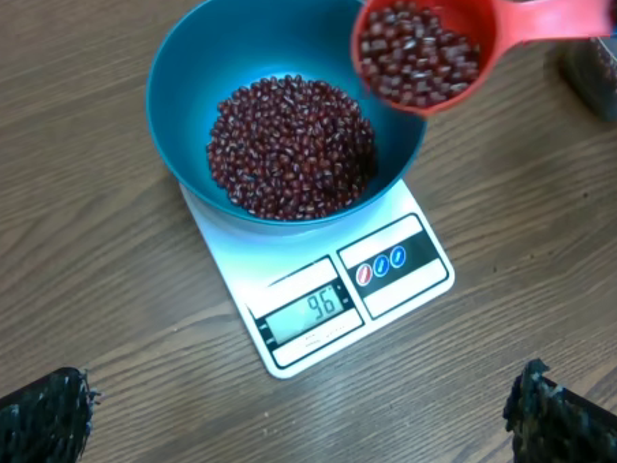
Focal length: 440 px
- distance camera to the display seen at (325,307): 31.5 centimetres
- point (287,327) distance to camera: 30.9 centimetres
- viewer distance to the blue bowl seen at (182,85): 29.6 centimetres
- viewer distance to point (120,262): 33.4 centimetres
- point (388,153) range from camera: 30.7 centimetres
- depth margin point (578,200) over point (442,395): 5.3 centimetres
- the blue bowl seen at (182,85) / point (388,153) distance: 14.6 centimetres
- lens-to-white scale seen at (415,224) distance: 33.3 centimetres
